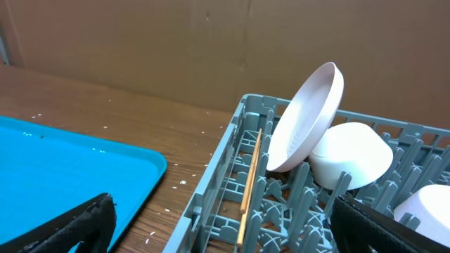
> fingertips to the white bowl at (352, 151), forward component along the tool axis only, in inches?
around 7.7 in
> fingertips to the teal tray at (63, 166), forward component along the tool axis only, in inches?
around 9.4 in
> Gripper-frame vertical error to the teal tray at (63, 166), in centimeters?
14.5 cm down
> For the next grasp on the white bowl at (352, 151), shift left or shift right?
right
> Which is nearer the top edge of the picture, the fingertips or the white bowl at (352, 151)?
the white bowl at (352, 151)
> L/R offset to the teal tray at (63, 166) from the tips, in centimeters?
26.5 cm to the left
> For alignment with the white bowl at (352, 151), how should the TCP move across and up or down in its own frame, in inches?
6.9 in to the right, 3.5 in down
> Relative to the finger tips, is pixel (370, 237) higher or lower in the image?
lower
